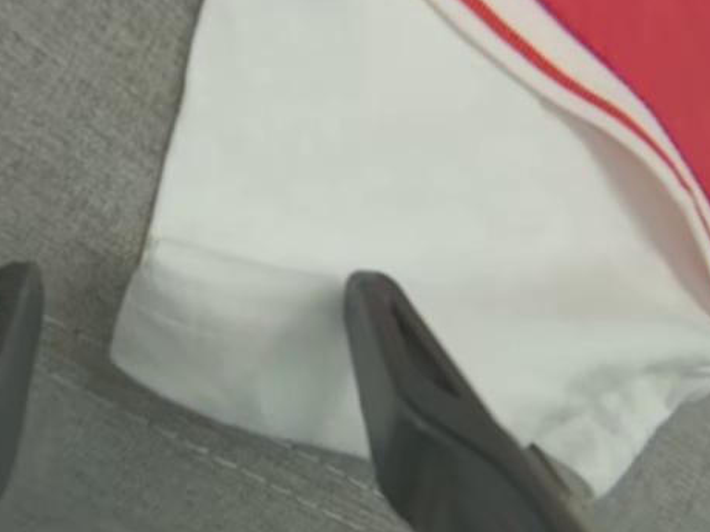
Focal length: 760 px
Q: 0.2 m — is the point at (104, 475) closer than that to the camera? True or false?
A: True
Q: What's the range from the camera to the point at (331, 517)?
A: 0.138 m
Q: Say which is more distant from the camera: the point at (277, 232) or the point at (445, 195).
A: The point at (445, 195)
Q: Compute the depth of the point at (638, 306) in camera coordinates.
A: 0.160 m
